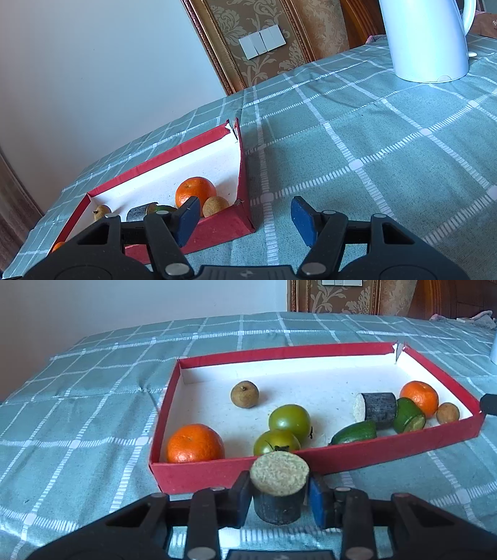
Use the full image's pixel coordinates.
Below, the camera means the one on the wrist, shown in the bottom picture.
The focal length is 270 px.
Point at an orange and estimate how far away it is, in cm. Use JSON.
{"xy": [194, 443], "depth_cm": 18.2}
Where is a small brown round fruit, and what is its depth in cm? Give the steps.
Location: (245, 394)
Endpoints: (230, 394), (259, 394)
Span in the image = 259 - 230 = 29 px
Real span: about 2.9 cm
Depth = focal length * real span / span in the image = 270 * 2.9 / 29 = 27.0 cm
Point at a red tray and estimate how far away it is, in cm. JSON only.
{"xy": [216, 472], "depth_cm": 17.5}
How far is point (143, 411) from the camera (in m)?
0.283
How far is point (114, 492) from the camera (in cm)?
18.2
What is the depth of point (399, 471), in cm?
20.5
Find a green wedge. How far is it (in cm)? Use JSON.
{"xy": [354, 432], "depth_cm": 20.7}
